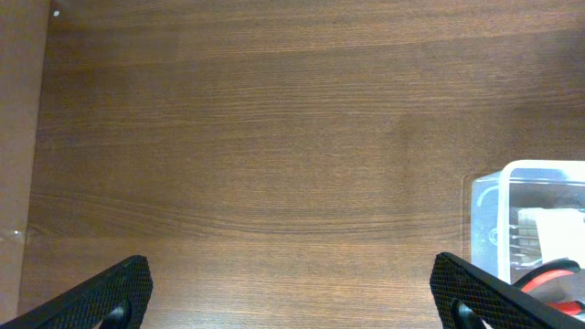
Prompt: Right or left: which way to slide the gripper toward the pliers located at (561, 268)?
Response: Right.

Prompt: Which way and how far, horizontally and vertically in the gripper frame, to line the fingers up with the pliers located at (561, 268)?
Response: 325 mm to the right; 197 mm down.

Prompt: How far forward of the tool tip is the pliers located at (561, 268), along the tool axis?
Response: 195 mm.

